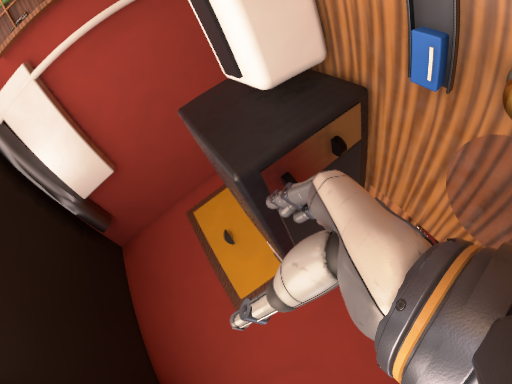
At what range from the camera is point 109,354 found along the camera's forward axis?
1.078m

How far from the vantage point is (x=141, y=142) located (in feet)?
6.026

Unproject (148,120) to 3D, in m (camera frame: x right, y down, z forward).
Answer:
(-0.965, -0.642, 1.758)

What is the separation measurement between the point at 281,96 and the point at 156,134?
5.655 ft

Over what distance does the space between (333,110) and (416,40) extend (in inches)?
8.84

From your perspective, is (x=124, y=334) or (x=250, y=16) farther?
(x=124, y=334)

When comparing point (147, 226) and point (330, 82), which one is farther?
point (147, 226)

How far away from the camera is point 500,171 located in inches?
8.76

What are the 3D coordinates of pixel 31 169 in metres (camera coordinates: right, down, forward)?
(-1.890, -0.189, 1.170)

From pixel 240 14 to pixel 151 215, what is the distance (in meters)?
2.435

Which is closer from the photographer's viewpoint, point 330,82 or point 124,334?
point 330,82

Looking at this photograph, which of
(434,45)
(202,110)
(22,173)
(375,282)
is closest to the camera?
(375,282)

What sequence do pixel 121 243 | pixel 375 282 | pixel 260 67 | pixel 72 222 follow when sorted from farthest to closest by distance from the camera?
1. pixel 121 243
2. pixel 72 222
3. pixel 260 67
4. pixel 375 282

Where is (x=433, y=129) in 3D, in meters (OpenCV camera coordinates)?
(0.361, -0.127, 0.337)

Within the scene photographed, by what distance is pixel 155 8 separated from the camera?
1.196 m

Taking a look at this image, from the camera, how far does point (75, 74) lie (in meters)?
1.158

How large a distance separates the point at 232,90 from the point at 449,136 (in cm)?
57.7

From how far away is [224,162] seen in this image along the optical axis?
418 mm

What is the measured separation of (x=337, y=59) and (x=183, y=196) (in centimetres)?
228.6

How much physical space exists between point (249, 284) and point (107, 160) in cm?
164.3

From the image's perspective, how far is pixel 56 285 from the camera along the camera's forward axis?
3.476 feet

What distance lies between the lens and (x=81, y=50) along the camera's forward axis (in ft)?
3.536

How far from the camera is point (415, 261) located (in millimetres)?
60
